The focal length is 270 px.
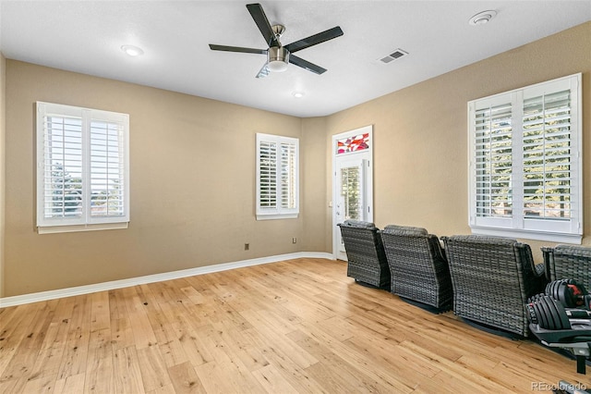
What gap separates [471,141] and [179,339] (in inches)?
163

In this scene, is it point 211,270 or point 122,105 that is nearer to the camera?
point 122,105

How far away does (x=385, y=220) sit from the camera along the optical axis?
474 centimetres

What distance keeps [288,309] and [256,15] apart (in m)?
3.02

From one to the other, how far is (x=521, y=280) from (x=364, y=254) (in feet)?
6.10

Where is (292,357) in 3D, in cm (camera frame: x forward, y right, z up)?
(227, -3, -134)

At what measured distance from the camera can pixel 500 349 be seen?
93.6 inches

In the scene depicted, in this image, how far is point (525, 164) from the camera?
10.2 ft

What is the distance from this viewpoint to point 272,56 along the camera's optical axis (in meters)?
2.68

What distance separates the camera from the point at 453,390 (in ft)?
6.12

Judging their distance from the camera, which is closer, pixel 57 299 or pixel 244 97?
pixel 57 299

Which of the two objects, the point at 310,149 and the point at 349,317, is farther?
the point at 310,149

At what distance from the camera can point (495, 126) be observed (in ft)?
11.1

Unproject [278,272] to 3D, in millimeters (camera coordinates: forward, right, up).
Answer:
(4801, -302, -1332)

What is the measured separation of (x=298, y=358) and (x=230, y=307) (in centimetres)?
133

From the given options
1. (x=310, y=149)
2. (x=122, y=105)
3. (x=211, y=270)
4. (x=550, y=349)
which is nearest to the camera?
(x=550, y=349)

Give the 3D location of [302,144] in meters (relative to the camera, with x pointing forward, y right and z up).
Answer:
(6.06, 0.15, 1.17)

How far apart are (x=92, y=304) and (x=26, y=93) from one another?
2826 mm

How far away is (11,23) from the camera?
107 inches

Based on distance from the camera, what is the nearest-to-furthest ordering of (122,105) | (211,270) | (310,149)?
(122,105)
(211,270)
(310,149)

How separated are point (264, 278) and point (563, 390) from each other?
3.50 m

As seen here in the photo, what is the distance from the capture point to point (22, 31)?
2.84 metres

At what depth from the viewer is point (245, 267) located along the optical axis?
16.8ft
